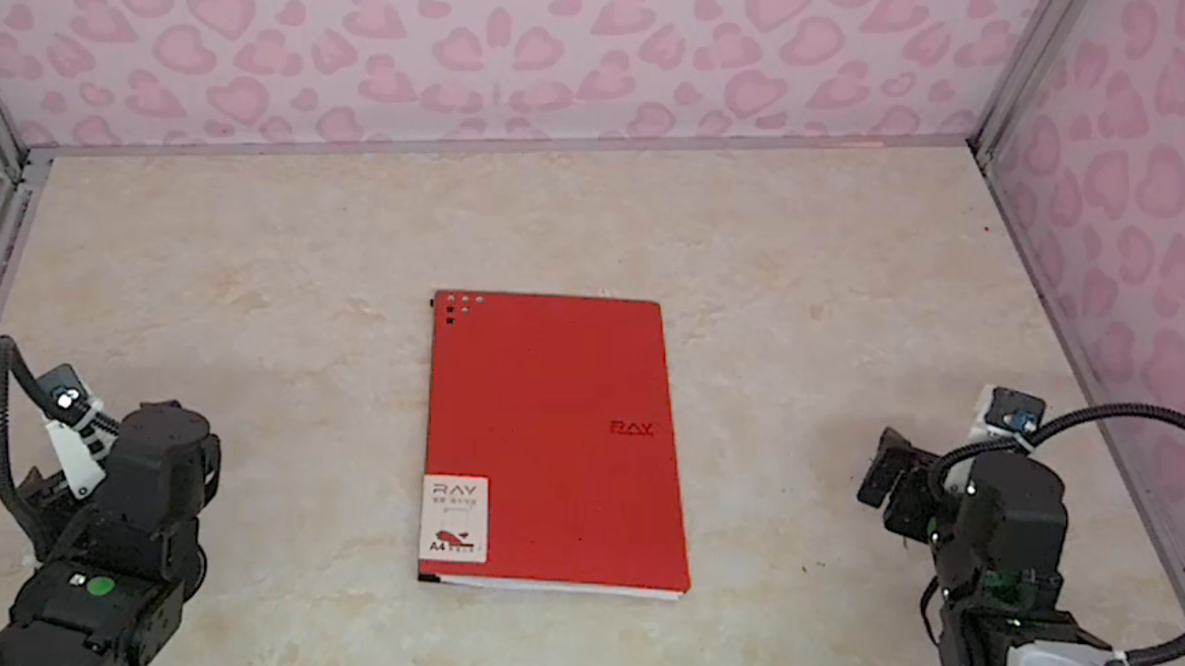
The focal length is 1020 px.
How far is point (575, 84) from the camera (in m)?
1.205
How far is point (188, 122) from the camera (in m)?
1.242
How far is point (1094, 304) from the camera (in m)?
1.085
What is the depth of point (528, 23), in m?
1.135
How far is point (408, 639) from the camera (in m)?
0.867
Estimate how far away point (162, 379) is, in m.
1.033
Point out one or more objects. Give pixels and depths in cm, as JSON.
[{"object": "red folder black inside", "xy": [552, 457], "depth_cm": 96.3}]
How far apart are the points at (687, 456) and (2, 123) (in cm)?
86.3
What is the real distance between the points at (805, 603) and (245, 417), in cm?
54.4
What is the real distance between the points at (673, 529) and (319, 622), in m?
0.326
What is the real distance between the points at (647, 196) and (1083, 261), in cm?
46.8
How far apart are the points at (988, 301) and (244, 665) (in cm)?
83.6
